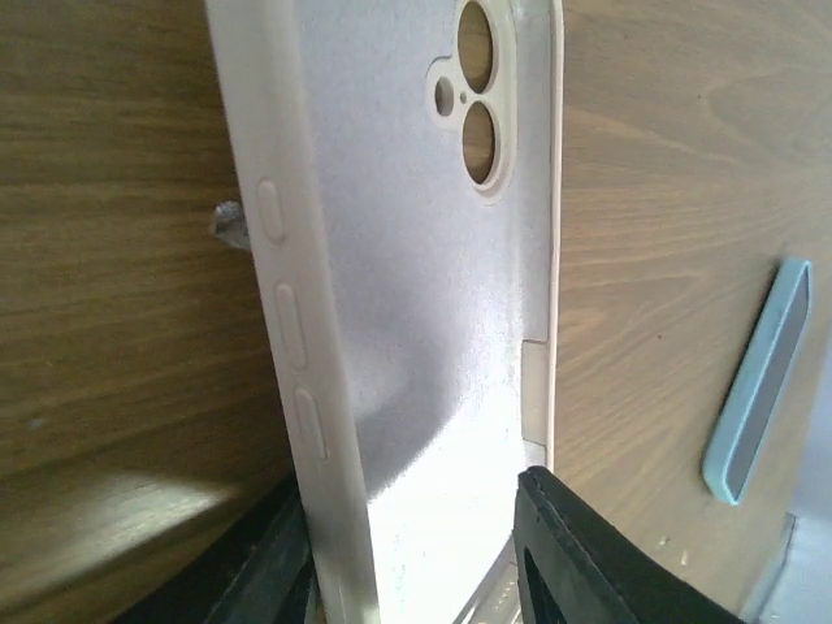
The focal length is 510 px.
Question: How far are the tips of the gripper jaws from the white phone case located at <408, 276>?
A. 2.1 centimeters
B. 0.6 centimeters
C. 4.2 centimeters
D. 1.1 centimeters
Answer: C

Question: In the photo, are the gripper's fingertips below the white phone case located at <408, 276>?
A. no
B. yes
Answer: B

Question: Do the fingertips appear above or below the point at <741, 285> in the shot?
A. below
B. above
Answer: A

